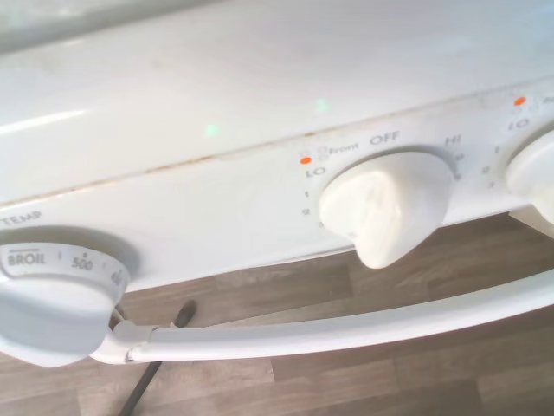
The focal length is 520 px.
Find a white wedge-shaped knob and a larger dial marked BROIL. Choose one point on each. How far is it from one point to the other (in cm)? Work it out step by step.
White wedge-shaped knob: pixel (388, 209), depth ≈ 17.3 cm
Larger dial marked BROIL: pixel (54, 299), depth ≈ 18.0 cm
Difference in the image plane ≈ 11.8 cm
Depth difference = 18.0 - 17.3 = 0.7 cm
Total distance = √(difference in the image plane² + depth difference²) = √(11.8² + 0.7²) = 11.8 cm
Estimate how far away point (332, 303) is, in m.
1.065
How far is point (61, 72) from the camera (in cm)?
13.8
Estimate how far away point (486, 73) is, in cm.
15.0
